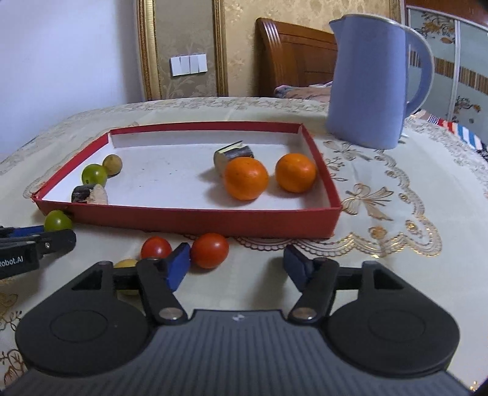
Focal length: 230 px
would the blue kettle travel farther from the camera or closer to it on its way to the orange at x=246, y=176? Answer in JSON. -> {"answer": "closer"}
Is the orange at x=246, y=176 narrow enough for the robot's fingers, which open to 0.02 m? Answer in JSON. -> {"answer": false}
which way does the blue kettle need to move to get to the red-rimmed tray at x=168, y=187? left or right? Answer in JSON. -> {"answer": "left"}
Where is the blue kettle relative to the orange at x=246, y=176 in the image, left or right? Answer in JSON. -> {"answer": "right"}
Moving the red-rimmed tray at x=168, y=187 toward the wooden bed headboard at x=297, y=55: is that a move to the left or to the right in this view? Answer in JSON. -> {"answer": "right"}
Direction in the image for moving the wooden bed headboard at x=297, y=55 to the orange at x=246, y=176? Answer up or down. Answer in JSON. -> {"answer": "down"}
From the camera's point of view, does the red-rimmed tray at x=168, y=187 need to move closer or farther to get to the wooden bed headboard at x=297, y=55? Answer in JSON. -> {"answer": "farther"}
